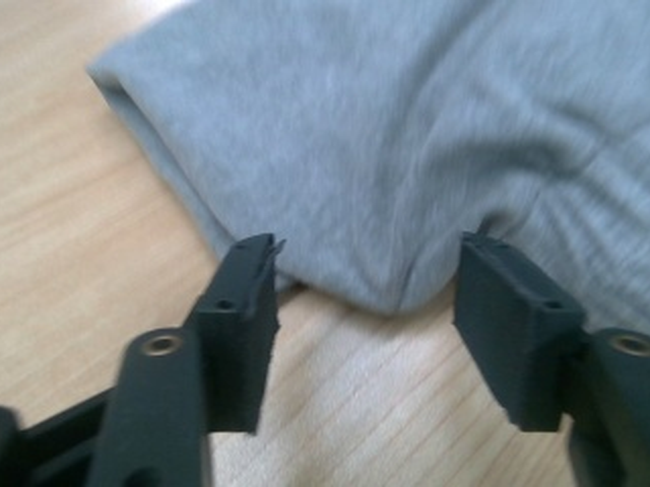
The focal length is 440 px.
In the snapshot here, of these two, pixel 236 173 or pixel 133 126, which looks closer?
pixel 236 173

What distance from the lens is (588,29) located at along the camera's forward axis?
0.372 ft

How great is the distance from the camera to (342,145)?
0.458ft

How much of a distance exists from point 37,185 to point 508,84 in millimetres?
173

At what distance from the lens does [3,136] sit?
0.626ft

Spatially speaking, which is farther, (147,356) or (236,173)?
(236,173)

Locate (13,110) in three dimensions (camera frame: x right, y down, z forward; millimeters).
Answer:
(-143, -61, 200)

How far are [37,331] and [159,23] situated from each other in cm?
12.5

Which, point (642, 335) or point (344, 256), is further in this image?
point (344, 256)

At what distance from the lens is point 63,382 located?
129mm

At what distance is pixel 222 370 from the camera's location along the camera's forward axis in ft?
0.234

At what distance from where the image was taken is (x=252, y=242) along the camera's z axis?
9.6 cm

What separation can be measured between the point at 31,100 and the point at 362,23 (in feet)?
0.524

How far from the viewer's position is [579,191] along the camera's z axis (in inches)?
3.95

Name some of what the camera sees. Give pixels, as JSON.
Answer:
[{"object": "garment", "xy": [417, 130]}]

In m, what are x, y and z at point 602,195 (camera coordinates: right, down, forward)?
(0.062, -0.011, 0.098)

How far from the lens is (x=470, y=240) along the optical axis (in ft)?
0.344

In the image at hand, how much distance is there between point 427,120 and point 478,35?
3.8 centimetres
